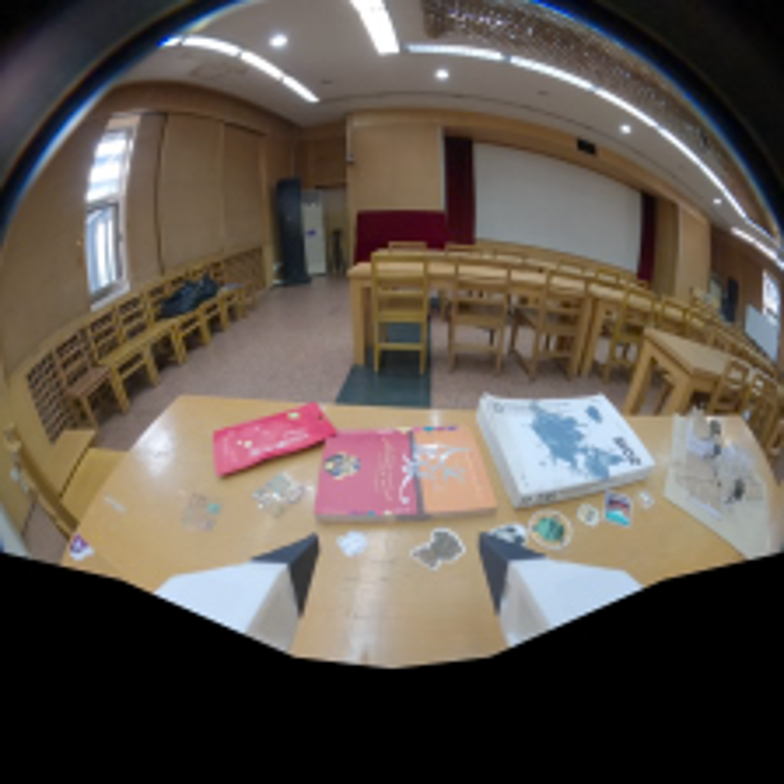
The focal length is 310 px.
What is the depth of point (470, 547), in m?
0.328
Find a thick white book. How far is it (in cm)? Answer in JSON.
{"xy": [568, 446], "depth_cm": 42.8}
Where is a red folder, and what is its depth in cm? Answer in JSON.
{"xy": [243, 446], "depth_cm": 46.4}
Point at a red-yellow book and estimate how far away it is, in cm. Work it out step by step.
Location: (404, 470)
Opposite edges: (320, 474), (484, 474)
Apparent span = 484 - 320 = 164 px
Real span ~ 23.5 cm
Depth = focal length * real span / apparent span = 310 * 23.5 / 164 = 44.4 cm
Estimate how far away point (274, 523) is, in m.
0.355
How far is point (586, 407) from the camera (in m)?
0.513
